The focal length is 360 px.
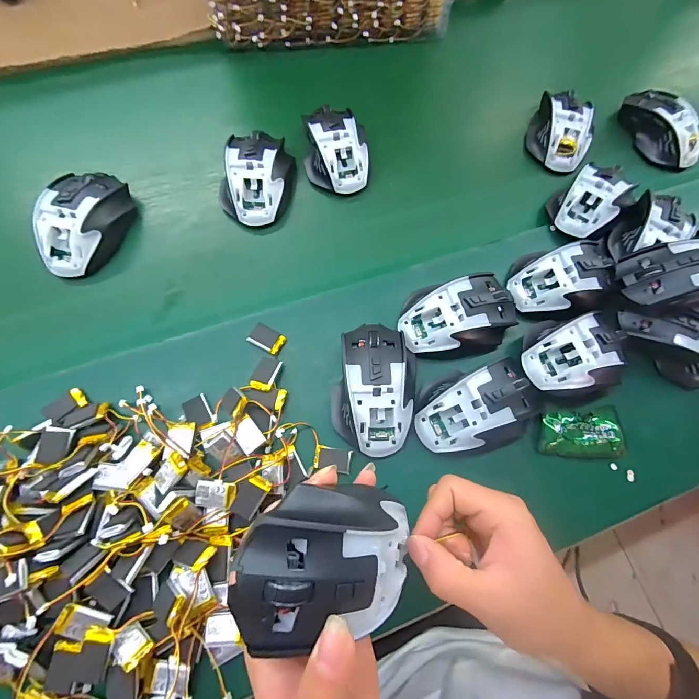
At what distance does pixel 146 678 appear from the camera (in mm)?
271

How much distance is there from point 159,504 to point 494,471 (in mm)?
278

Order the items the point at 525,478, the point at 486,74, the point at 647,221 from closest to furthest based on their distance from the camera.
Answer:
the point at 525,478, the point at 647,221, the point at 486,74

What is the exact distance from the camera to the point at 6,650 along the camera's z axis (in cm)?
26.4

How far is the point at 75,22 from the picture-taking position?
0.491 meters

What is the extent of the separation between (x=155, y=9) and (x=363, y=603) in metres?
0.705

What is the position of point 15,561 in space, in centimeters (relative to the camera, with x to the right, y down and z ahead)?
(-22.8, 14.7, 26.3)

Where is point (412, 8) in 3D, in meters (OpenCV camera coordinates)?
(0.085, -0.448, 0.484)

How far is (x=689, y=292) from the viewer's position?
309 millimetres

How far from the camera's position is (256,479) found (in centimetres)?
29.5

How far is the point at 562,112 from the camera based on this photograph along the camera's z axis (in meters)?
0.426

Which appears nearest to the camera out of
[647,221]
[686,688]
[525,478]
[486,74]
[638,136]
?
[686,688]

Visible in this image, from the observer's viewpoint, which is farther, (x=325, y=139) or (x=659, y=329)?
(x=325, y=139)

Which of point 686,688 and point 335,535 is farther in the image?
point 686,688

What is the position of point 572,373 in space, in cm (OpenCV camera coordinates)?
(19.6, 2.2, 30.7)

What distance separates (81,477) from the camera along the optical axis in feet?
0.956

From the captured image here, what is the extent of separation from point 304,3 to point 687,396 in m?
0.634

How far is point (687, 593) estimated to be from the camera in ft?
3.107

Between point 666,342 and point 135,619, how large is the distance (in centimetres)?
50.8

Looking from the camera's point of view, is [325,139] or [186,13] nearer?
[325,139]

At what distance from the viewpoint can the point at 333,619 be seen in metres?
0.162

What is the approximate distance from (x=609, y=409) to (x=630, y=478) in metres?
0.064

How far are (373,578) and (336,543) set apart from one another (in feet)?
0.094
